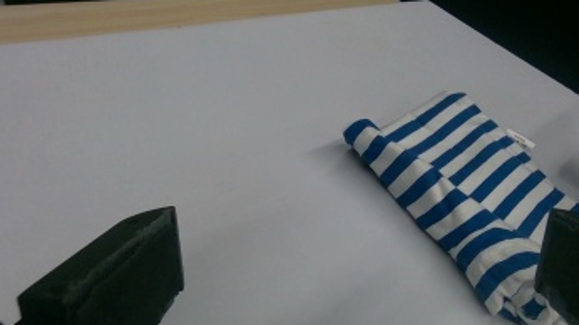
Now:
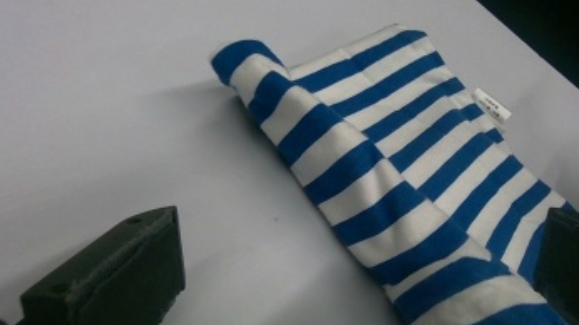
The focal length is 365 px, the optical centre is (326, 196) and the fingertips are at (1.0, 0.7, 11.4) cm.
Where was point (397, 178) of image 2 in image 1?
[452, 187]
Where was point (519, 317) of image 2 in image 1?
[528, 256]
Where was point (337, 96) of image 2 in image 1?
[411, 143]
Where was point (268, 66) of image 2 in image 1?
[374, 132]
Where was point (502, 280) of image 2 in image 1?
[519, 240]
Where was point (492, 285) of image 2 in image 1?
[513, 242]
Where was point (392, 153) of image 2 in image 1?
[450, 175]
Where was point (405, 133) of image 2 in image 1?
[458, 162]
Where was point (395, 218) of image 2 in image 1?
[452, 208]
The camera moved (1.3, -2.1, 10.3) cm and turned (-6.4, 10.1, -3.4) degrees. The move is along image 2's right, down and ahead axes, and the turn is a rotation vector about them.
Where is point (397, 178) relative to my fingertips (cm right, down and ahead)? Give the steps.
Match in image 1: (452, 187)
Lens distortion: small
Without the rotation = (452, 187) rotated by (6.4, -10.1, 3.4) degrees = (386, 153)
Parallax in y = 153 - 178 = -25 px
Pixels from centre = 153 - 196 = -43 px
Depth = (focal length × move down - pixels from centre × move ahead) / parallax = (365 × (-2.1) - (-43) × 10.3) / (-25) = (-766.5 - (-442.9)) / (-25) = -323.6 / (-25) = 12.9 cm
Right of the camera = (x - centre x) × depth / focal length = (397 - 326) × 12.9 / 365 = 2.5 cm
Down from the camera = (y - centre y) × depth / focal length = (178 - 196) × 12.9 / 365 = -0.6 cm
From the fingertips = (right, down, depth) - fingertips = (2.5, -0.6, 12.9) - (1.0, 0.7, 11.4) = (1.5, -1.3, 1.5) cm
If I closed now, would that point be between the fingertips? no
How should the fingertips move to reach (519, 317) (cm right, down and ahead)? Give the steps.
Match in image 1: (528, 256)
Lens distortion: small
Without the rotation = (528, 256) rotated by (6.4, -10.1, 3.4) degrees = (446, 221)
Parallax in y = 221 - 317 = -96 px
Pixels from centre = 221 - 196 = 25 px
Depth = (focal length × move down - pixels from centre × move ahead) / parallax = (365 × (-2.1) - 25 × 10.3) / (-96) = (-766.5 - 257.5) / (-96) = -1024 / (-96) = 10.7 cm
Right of the camera = (x - centre x) × depth / focal length = (519 - 326) × 10.7 / 365 = 5.7 cm
Down from the camera = (y - centre y) × depth / focal length = (317 - 196) × 10.7 / 365 = 3.5 cm
From the fingertips = (right, down, depth) - fingertips = (5.7, 3.5, 10.7) - (1.0, 0.7, 11.4) = (4.7, 2.8, -0.7) cm
If I closed now, would that point be between the fingertips? no
